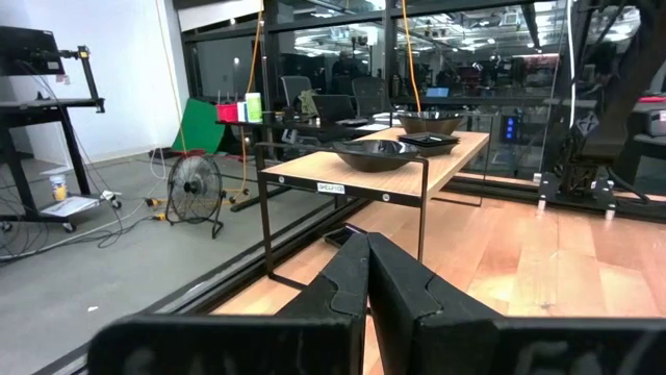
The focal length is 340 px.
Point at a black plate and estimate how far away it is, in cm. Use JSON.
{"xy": [364, 163], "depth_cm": 38.0}
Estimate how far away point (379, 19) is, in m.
3.49
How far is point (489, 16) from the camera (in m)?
3.18
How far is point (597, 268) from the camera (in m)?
0.45
